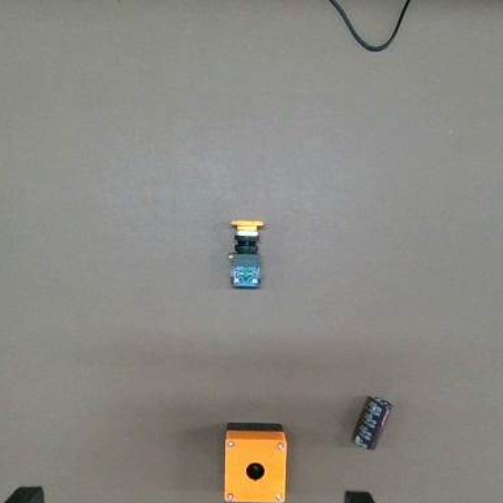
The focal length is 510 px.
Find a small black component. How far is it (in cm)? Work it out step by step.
Pixel: (377, 408)
Edge pixels: (362, 447), (381, 399)
Size in pixels = sqrt((381 - 362)**2 + (447 - 399)**2) = 52 px
Physical size ~ 6.5 cm
Distance from the camera = focal length * physical size / size in pixels = 510 * 6.5 / 52 = 63.8 cm
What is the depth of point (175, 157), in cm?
62.2
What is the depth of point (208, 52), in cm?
60.5
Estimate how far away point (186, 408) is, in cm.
66.1
